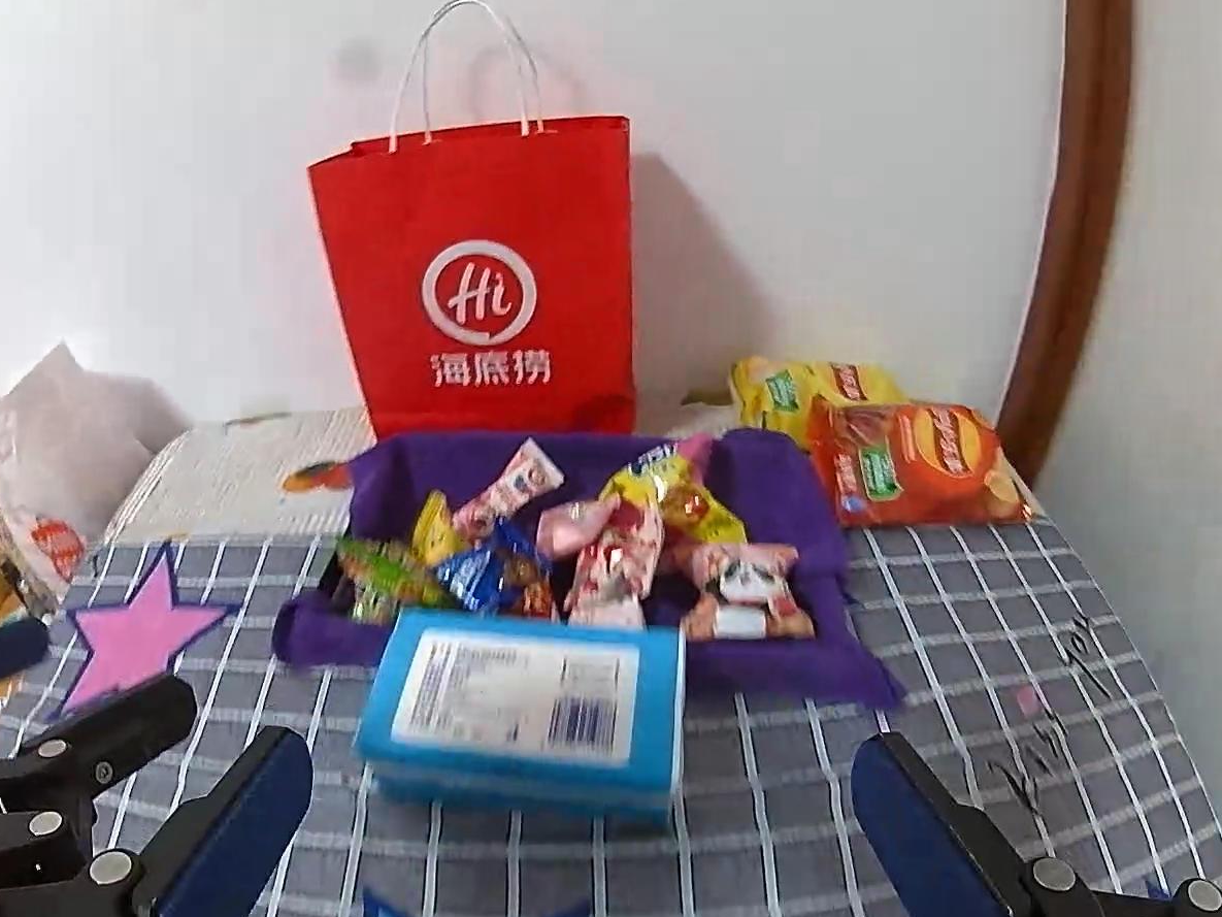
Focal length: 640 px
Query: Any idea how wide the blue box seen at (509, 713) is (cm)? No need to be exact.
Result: 10 cm
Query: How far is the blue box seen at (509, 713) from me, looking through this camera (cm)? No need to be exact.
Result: 29 cm
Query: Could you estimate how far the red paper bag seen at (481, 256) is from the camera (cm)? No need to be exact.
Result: 41 cm
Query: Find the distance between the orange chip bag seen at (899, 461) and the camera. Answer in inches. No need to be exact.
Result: 18 in
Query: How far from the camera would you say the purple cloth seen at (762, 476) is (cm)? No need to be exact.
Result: 47 cm
